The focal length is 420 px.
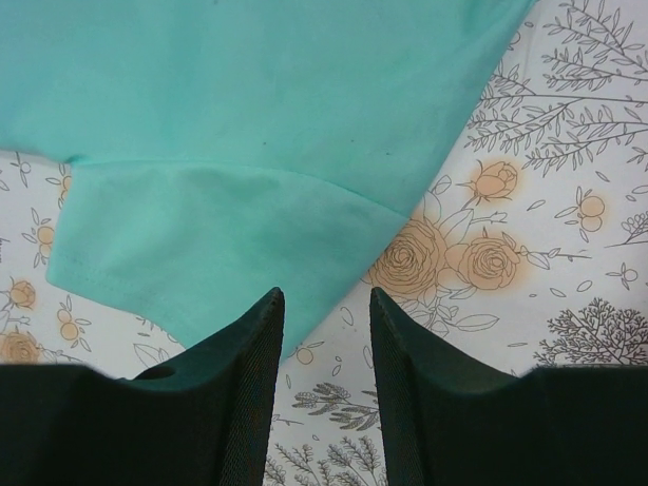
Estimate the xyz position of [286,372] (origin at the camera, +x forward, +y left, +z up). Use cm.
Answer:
(23.1, 2.1, -7.2)

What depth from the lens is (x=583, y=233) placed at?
19.0cm

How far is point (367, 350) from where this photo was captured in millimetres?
220

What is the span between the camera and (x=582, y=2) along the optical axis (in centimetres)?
17.7

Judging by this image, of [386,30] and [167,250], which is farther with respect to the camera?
[167,250]

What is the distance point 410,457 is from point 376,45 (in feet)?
0.596

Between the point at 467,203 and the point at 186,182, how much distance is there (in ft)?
0.483

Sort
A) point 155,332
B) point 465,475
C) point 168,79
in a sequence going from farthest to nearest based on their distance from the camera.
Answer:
point 155,332 > point 168,79 > point 465,475

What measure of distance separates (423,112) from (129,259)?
17.9 cm

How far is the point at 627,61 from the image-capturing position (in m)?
0.177

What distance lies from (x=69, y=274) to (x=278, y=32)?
0.602ft

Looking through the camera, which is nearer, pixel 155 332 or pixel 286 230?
pixel 286 230

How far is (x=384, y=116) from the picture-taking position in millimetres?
199

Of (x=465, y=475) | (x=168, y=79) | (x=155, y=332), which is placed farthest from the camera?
(x=155, y=332)

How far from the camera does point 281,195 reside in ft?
0.706

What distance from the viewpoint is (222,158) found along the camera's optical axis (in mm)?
220

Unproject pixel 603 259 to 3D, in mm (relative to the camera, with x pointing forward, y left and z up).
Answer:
(190, -130, -8)

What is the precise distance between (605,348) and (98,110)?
0.291 meters

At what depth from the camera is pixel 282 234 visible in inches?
8.59

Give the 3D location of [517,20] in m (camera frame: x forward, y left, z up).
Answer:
(0.182, -0.086, 0.099)

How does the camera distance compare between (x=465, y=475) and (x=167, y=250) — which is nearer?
(x=465, y=475)

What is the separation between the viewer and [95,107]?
23.2 centimetres

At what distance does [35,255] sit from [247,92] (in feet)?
0.553
